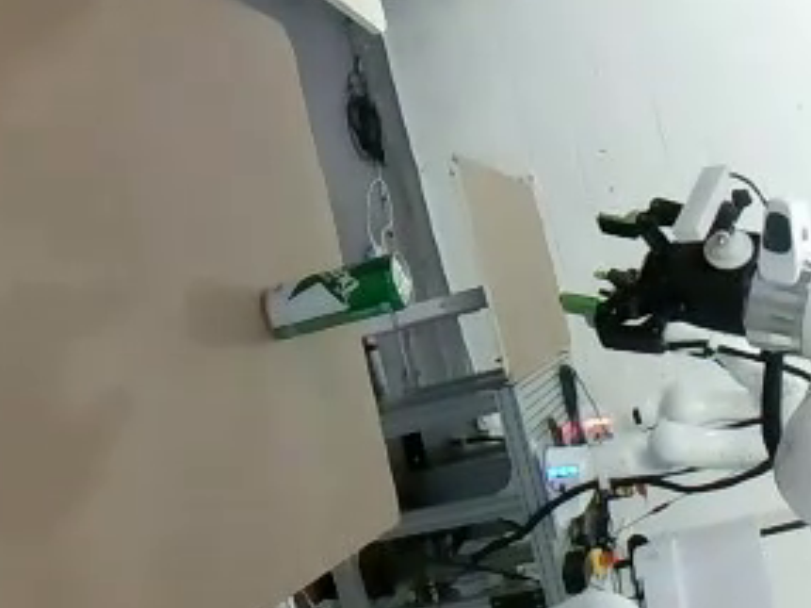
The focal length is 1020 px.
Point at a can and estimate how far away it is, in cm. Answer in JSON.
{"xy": [374, 287], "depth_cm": 91.0}
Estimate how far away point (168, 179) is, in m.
0.812
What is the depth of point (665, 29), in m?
4.115
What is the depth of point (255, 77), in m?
1.015
